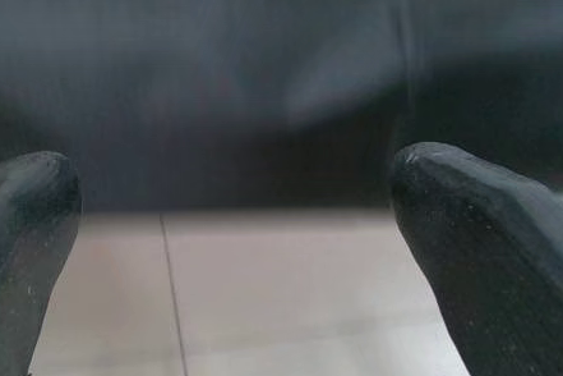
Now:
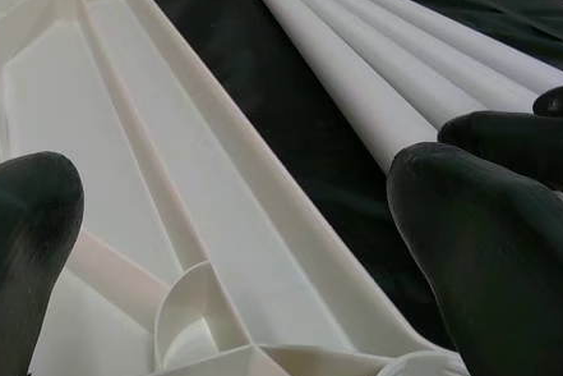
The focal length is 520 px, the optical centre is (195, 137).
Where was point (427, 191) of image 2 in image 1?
on the gripper
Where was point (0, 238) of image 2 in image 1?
on the gripper
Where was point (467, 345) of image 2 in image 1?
on the gripper
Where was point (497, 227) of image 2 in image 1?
on the gripper
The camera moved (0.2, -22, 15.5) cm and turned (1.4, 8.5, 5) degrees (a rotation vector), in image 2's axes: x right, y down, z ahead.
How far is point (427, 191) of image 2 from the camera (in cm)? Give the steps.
In image 1: it moves with the camera, so can't triangulate
Depth by eye ≈ 8.9 cm
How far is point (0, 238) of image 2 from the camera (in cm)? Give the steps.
In image 1: it moves with the camera, so can't triangulate
Depth by eye ≈ 6.8 cm
